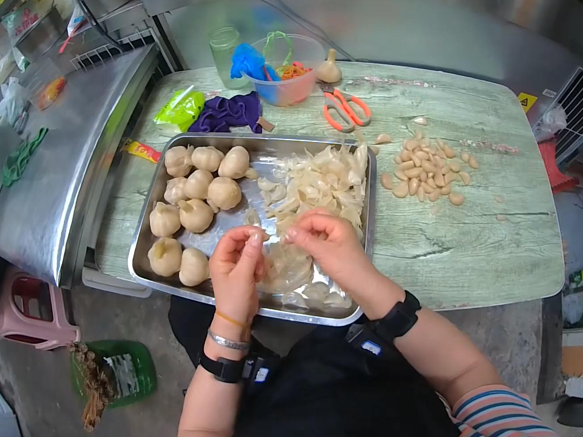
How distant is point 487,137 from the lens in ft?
1.508

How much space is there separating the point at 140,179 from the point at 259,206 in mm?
281

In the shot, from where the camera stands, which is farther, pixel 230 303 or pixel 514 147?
pixel 514 147

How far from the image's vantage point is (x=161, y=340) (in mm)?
896

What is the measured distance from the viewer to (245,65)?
1.511ft

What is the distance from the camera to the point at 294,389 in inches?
14.55

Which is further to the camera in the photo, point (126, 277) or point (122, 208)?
point (122, 208)

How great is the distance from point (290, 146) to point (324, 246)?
239mm

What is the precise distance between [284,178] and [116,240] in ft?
1.191

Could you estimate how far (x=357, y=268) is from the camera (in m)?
0.306

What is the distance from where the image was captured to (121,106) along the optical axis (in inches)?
18.71

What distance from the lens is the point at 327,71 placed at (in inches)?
19.84

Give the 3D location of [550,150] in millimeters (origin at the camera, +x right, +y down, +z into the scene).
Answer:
(921, -229, 615)

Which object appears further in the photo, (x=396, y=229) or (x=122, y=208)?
(x=122, y=208)

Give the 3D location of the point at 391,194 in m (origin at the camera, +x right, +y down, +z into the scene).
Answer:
(0.171, -0.040, 0.443)

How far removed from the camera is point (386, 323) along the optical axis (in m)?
0.303

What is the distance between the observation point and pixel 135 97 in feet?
1.679

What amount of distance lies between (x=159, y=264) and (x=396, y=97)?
56.3 cm

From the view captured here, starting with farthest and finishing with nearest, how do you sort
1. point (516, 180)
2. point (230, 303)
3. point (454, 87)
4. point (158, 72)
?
1. point (158, 72)
2. point (454, 87)
3. point (516, 180)
4. point (230, 303)

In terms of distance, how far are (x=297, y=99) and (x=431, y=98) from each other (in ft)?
0.978

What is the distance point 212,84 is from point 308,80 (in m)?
0.239

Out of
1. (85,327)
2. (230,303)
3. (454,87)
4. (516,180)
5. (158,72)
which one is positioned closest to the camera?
(230,303)

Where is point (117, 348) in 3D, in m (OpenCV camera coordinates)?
(-0.622, 0.470, 0.748)
